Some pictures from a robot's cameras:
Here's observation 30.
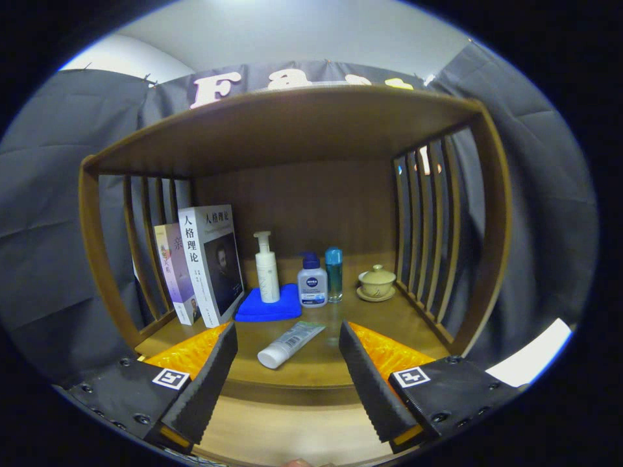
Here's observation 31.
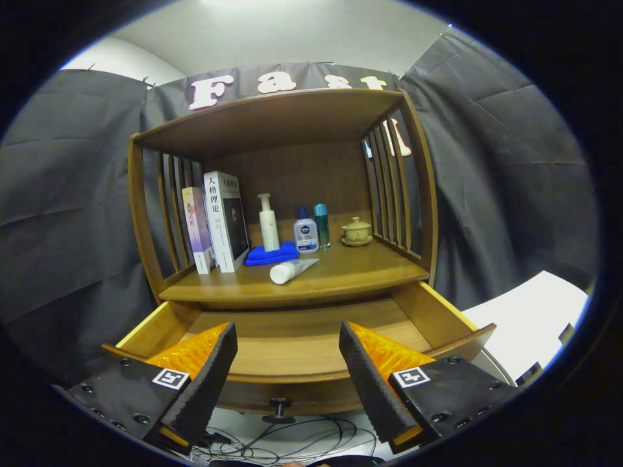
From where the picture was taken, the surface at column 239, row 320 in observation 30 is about 37.7 cm away.
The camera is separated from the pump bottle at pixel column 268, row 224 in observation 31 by 56.1 cm.
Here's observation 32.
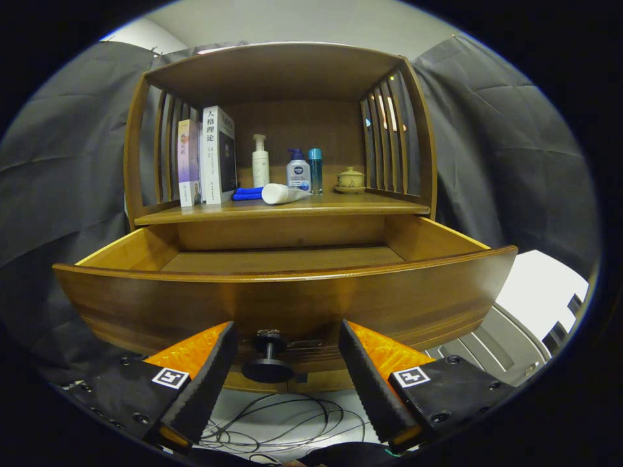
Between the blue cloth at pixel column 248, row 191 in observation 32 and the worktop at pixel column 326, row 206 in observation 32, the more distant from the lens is the blue cloth.
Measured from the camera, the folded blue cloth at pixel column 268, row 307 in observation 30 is 40.0 cm away.
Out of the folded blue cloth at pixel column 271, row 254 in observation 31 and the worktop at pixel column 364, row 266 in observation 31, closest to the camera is the worktop.
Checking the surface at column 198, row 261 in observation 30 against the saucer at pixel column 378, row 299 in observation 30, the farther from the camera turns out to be the saucer at pixel column 378, row 299 in observation 30.
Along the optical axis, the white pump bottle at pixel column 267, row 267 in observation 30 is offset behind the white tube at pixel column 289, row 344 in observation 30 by 16.3 cm.
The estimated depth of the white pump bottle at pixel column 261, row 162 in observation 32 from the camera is 51.3 cm.
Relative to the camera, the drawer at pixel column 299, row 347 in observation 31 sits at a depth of 33.3 cm.
